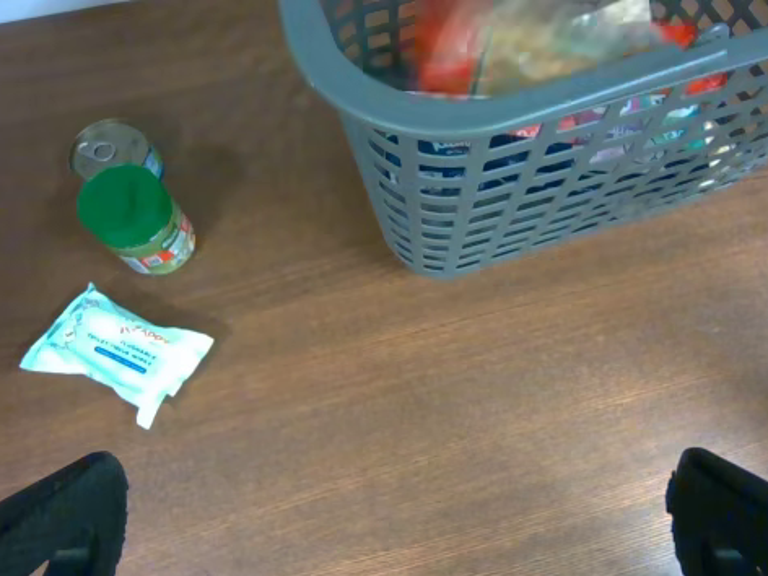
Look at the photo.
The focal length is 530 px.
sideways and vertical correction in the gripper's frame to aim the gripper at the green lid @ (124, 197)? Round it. Move 23 cm left and 4 cm down.
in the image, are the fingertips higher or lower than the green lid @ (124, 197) In the image, the fingertips appear lower than the green lid @ (124, 197).
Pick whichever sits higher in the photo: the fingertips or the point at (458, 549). The fingertips are higher in the photo.
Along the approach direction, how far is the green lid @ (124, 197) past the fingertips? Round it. Approx. 34 cm.
